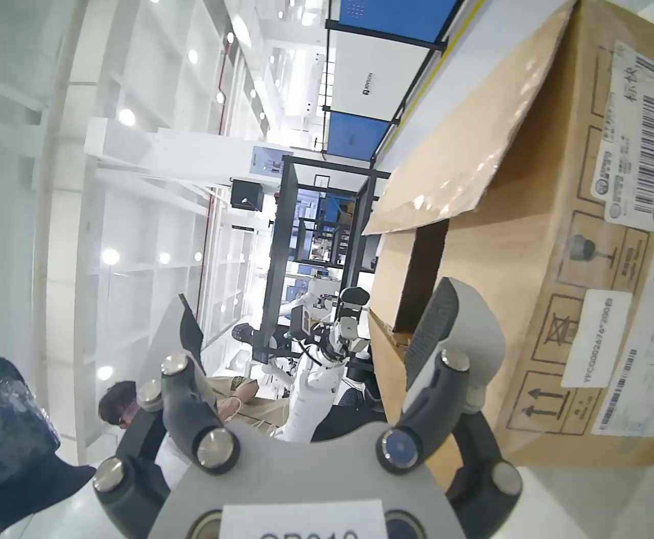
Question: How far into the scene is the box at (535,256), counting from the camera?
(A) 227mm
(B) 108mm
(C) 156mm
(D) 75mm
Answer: (B)

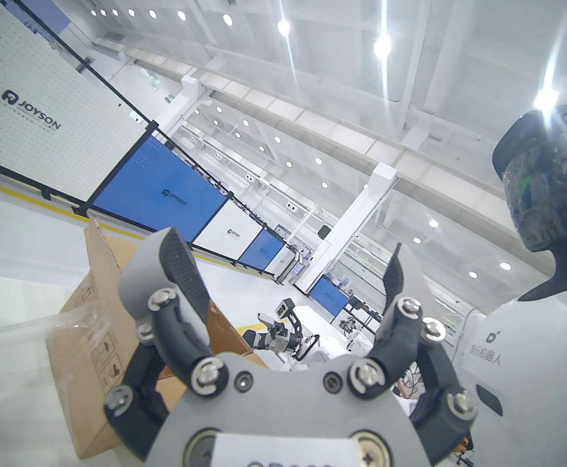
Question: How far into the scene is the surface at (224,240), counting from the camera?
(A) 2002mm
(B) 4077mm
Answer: (B)

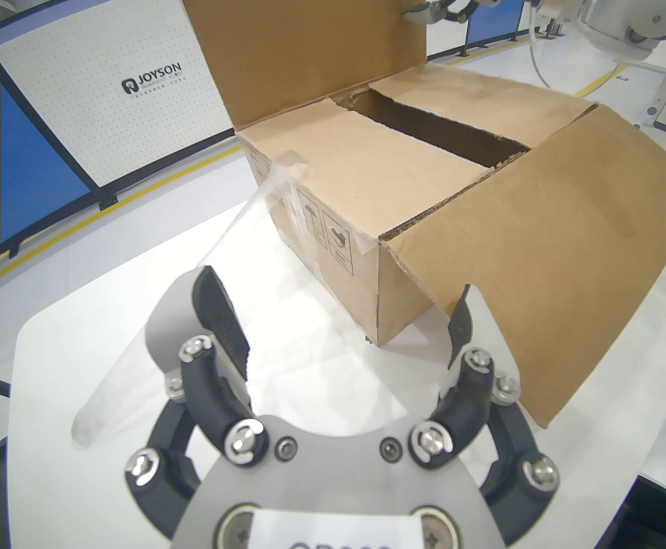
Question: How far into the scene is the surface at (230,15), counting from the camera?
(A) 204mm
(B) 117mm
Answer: (A)

